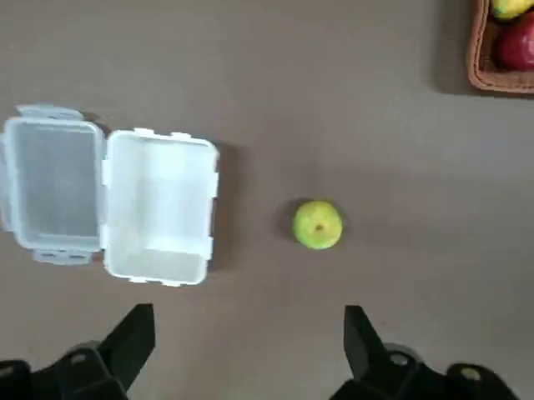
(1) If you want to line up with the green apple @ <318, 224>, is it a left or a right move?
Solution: Right.
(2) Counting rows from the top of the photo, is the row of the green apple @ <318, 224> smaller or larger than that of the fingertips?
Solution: Smaller.
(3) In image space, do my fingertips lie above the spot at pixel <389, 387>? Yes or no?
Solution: Yes.
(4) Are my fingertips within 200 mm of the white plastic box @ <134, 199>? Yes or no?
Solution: No.
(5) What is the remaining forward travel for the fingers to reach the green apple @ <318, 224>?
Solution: Approximately 359 mm.
